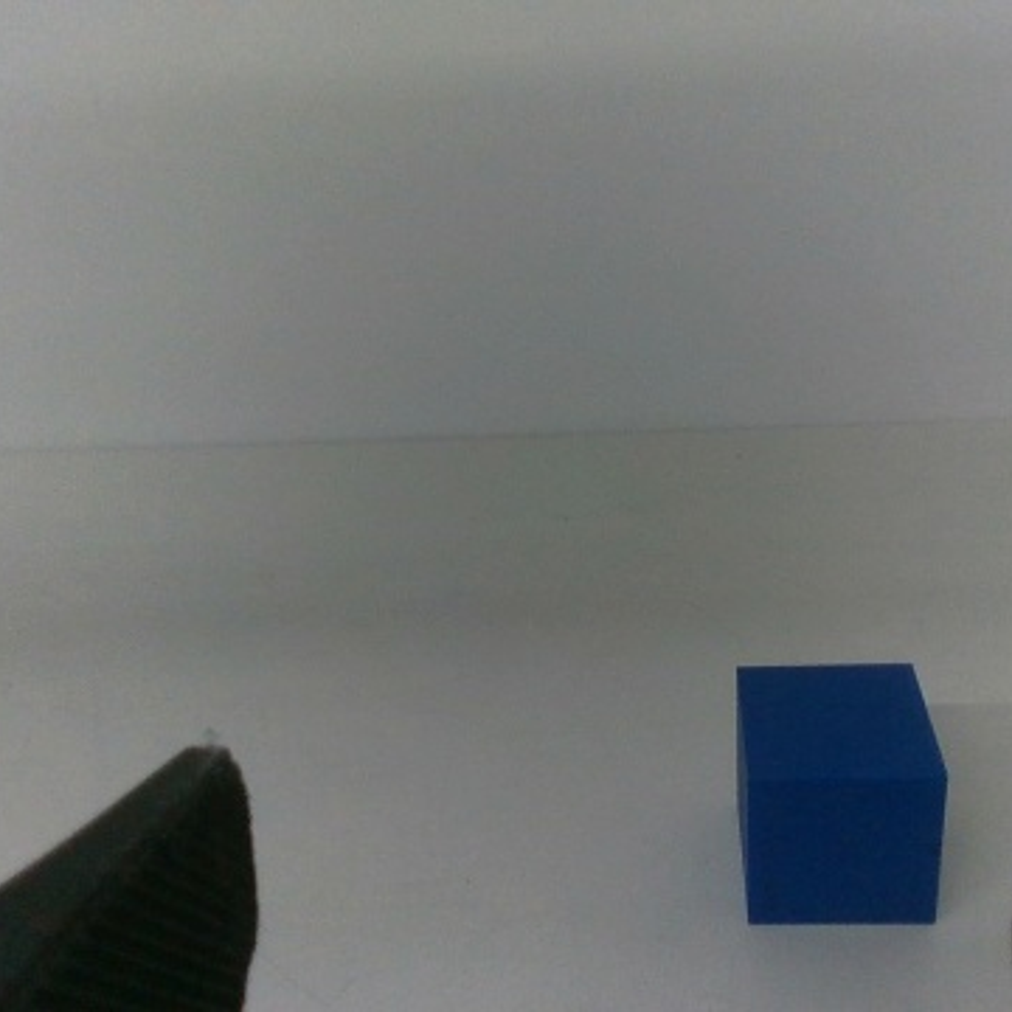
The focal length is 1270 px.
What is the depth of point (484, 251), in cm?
62.1
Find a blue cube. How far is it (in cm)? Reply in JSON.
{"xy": [839, 791], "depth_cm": 31.9}
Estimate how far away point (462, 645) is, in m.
0.48
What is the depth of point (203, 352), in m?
0.65
